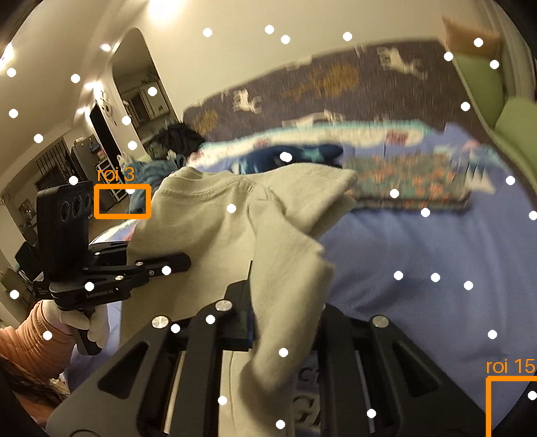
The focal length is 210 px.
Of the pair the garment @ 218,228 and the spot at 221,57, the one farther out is the spot at 221,57.
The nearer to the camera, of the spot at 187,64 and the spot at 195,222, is the spot at 195,222.
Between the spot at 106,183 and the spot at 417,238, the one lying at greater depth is the spot at 106,183.
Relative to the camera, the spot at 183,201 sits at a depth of 20.0 cm.
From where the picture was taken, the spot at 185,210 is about 19.8 cm away.
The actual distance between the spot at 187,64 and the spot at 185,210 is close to 185.3 cm.
